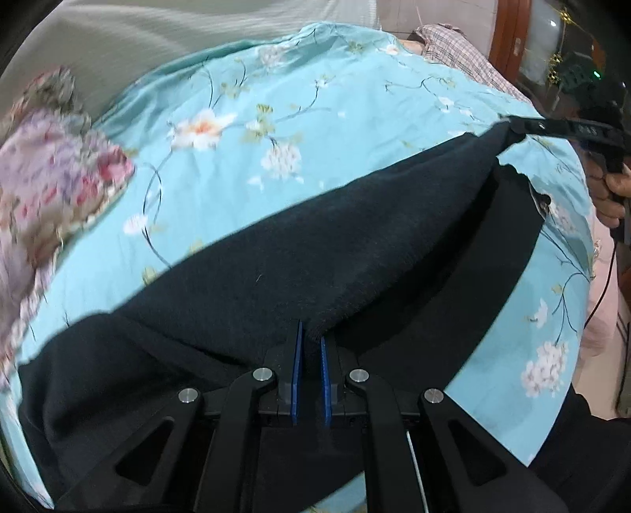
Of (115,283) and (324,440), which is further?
(115,283)

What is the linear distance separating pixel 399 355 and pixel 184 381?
13.5 cm

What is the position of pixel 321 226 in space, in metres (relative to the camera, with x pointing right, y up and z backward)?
(0.006, 0.023, -0.148)

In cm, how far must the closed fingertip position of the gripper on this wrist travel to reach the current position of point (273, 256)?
4.5

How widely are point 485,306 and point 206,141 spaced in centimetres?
36.3

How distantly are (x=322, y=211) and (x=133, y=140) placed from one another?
1.114ft

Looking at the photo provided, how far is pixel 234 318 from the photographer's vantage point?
124 millimetres

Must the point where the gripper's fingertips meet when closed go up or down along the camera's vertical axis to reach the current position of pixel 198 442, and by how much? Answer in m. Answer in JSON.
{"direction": "down", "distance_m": 0.018}

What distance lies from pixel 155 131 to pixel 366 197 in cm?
34.0

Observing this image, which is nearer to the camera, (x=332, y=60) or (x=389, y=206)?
(x=389, y=206)

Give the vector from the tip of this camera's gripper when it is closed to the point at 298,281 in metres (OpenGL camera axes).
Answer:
(-0.006, 0.026, -0.001)

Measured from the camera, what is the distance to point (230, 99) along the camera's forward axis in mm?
316

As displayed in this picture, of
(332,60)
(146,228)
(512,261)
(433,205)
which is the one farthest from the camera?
(332,60)

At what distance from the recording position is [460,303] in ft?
0.509

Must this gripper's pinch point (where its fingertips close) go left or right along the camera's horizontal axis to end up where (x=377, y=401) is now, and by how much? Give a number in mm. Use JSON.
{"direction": "right", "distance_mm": 21}

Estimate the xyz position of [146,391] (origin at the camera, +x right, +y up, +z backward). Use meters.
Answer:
(-0.106, -0.081, -0.114)

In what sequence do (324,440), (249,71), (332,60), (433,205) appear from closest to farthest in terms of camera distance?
(324,440), (433,205), (249,71), (332,60)

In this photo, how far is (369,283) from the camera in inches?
4.83

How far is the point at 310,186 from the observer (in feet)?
0.751

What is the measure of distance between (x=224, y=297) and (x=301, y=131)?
0.759ft

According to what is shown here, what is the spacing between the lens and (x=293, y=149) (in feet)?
0.838

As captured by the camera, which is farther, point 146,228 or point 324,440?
point 146,228

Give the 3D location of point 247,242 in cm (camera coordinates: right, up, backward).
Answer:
(-3.8, 1.3, -14.4)

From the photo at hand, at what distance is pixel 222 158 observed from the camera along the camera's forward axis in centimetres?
25.7

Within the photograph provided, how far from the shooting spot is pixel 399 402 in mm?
66

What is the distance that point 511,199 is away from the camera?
0.630 feet

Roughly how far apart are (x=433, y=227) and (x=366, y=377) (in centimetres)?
10.7
